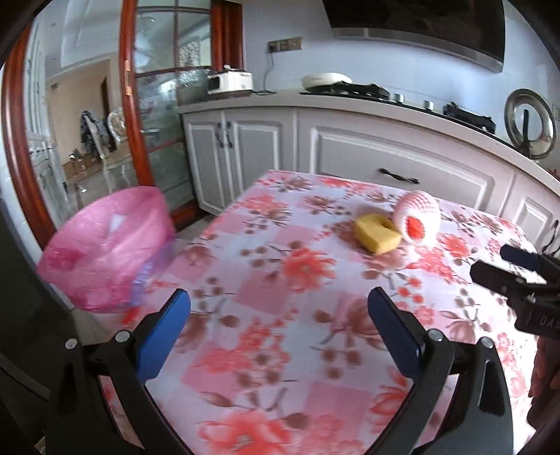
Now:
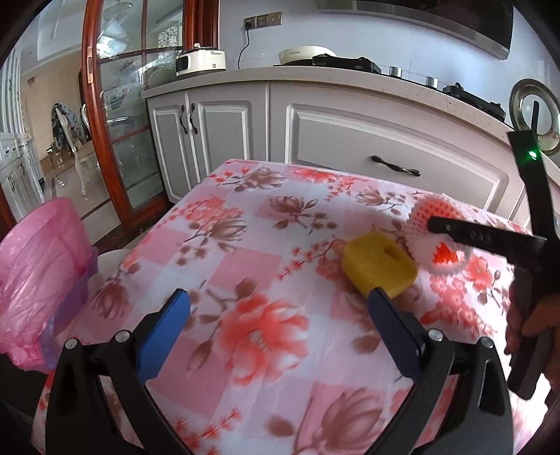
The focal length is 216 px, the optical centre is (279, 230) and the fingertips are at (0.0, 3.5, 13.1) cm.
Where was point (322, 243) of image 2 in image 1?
[342, 223]
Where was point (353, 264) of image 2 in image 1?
[360, 229]
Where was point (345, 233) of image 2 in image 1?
[357, 217]
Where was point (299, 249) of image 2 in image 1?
[327, 225]
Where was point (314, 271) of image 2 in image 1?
[336, 237]
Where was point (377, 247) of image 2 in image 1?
[375, 221]
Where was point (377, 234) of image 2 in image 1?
[376, 215]
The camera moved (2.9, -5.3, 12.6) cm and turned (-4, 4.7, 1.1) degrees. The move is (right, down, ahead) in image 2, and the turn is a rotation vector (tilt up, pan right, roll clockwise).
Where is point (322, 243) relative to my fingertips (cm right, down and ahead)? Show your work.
Match in image 1: (342, 223)
Lens distortion: small
With the camera's turn undone = (342, 223) rotated by (4, -4.7, -1.1) degrees = (323, 207)
Shift in y = 207 - 243 = -36 px
Pixels from centre = 207 - 230 = -23 px
Depth = (focal length × move down - pixels from centre × move ahead) / shift = (216 × (-5.3) - (-23) × 12.6) / (-36) = (-1144.8 - (-289.8)) / (-36) = -855 / (-36) = 23.8 cm
Right of the camera = (x - centre x) × depth / focal length = (322 - 279) × 23.8 / 216 = 4.7 cm
Down from the camera = (y - centre y) × depth / focal length = (243 - 230) × 23.8 / 216 = 1.4 cm
From the fingertips = (right, down, depth) - fingertips = (4.7, 1.4, 23.8) - (0.0, 3.5, 13.1) = (4.7, -2.1, 10.7) cm
Would the fingertips close on that exact spot? no
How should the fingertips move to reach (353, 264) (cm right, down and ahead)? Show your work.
Match in image 1: (360, 229)
Lens distortion: small
With the camera's turn undone = (360, 229) rotated by (4, -4.7, -1.1) degrees = (340, 213)
Shift in y = 213 - 264 = -51 px
Pixels from centre = 213 - 230 = -17 px
Depth = (focal length × move down - pixels from centre × move ahead) / shift = (216 × (-5.3) - (-17) × 12.6) / (-51) = (-1144.8 - (-214.2)) / (-51) = -930.6 / (-51) = 18.2 cm
Right of the camera ≈ 6.5 cm
Down from the camera ≈ 3.1 cm
From the fingertips = (right, down, depth) - fingertips = (6.5, 3.1, 18.2) - (0.0, 3.5, 13.1) = (6.5, -0.4, 5.1) cm
Would the fingertips close on that exact spot? no
